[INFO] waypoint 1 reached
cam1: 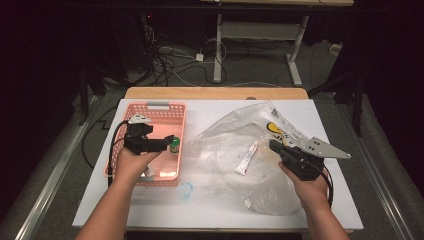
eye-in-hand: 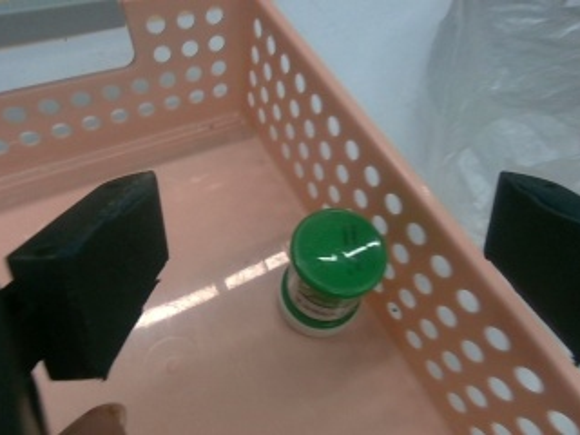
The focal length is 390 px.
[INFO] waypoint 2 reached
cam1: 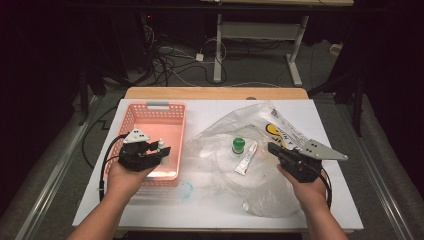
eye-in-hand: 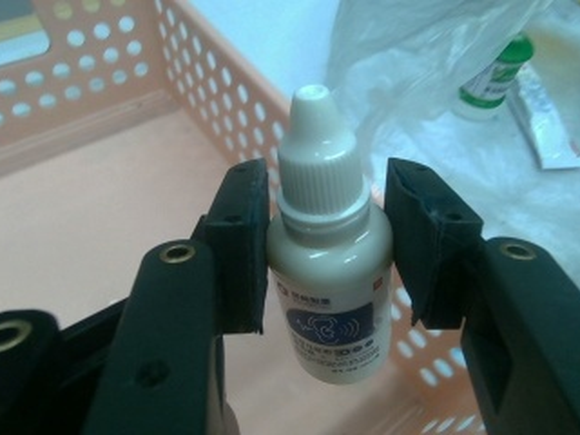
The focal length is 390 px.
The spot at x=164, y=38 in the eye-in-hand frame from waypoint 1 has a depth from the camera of 0.197 m.
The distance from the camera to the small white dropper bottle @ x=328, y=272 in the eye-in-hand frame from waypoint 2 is 0.093 m.
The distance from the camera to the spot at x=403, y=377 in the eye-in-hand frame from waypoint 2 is 0.187 m.
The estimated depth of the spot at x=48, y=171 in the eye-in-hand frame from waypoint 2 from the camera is 0.240 m.
